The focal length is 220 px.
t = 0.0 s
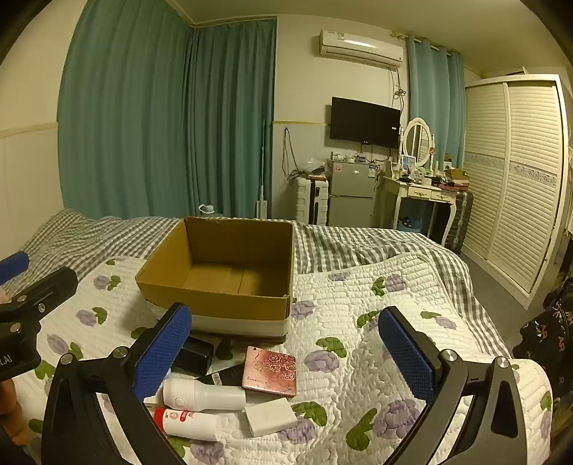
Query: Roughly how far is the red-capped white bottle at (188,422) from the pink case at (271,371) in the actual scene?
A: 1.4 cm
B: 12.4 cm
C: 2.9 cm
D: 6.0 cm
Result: B: 12.4 cm
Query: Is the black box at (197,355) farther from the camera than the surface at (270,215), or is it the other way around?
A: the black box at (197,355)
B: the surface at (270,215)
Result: B: the surface at (270,215)
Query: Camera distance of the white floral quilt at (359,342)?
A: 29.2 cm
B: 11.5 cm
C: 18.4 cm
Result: A: 29.2 cm
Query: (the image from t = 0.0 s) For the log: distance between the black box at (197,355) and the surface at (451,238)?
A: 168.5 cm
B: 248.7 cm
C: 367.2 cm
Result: B: 248.7 cm
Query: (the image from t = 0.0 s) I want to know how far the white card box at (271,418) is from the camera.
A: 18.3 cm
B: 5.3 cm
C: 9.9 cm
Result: A: 18.3 cm
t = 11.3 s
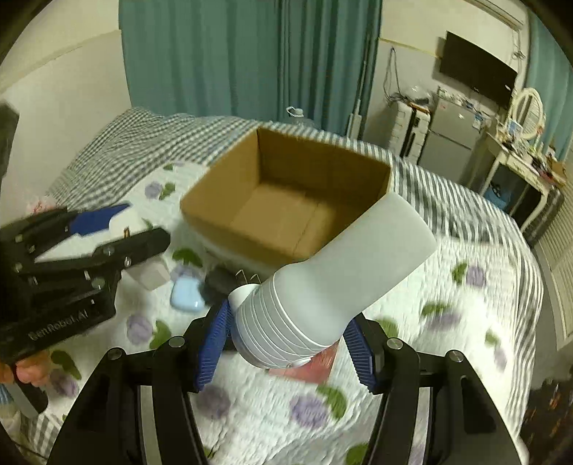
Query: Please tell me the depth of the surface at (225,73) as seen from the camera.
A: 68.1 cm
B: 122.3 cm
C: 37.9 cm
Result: B: 122.3 cm
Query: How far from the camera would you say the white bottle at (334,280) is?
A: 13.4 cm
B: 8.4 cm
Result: B: 8.4 cm
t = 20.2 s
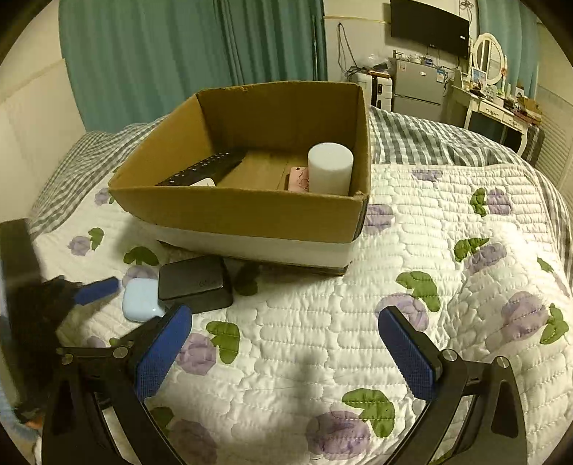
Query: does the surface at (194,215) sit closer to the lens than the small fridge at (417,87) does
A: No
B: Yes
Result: B: Yes
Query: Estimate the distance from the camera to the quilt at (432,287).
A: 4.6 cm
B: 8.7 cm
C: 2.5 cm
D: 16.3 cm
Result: D: 16.3 cm
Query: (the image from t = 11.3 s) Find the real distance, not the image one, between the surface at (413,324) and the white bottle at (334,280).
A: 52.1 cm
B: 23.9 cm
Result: B: 23.9 cm
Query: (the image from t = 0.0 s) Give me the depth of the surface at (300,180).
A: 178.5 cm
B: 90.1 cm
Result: A: 178.5 cm
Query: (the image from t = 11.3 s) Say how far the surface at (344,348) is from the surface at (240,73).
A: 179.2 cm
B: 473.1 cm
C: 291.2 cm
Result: A: 179.2 cm
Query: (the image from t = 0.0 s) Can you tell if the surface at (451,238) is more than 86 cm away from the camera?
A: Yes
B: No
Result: A: Yes
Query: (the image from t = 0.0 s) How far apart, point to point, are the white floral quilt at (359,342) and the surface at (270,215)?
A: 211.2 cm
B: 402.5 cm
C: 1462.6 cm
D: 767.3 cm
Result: A: 211.2 cm
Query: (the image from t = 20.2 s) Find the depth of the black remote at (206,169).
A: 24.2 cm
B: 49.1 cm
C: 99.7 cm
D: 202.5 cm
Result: A: 24.2 cm
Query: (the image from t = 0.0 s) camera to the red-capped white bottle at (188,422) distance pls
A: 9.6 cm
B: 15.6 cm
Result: B: 15.6 cm
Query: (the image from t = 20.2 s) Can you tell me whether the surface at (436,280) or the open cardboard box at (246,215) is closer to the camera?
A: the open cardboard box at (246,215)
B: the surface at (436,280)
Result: A: the open cardboard box at (246,215)
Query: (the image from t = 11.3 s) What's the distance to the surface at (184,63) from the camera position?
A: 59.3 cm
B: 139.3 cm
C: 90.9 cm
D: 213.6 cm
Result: C: 90.9 cm
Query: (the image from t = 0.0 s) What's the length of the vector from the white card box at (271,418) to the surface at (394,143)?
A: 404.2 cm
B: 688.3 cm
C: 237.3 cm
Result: C: 237.3 cm
